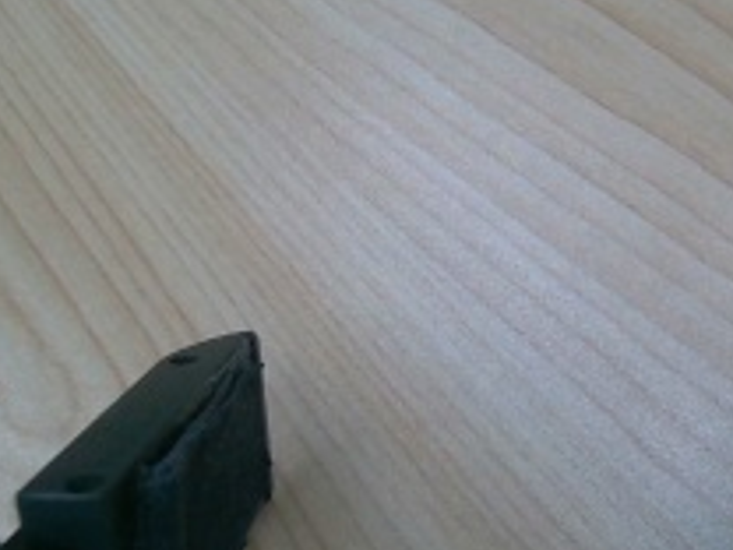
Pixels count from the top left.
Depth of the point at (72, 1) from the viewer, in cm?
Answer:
16.4 cm
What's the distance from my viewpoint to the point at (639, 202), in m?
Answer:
0.122 m
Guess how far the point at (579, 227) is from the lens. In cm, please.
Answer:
12.1 cm
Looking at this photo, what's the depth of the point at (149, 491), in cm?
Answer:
6.5 cm
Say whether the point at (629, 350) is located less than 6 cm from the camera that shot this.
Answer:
no
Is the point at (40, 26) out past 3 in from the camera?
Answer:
yes
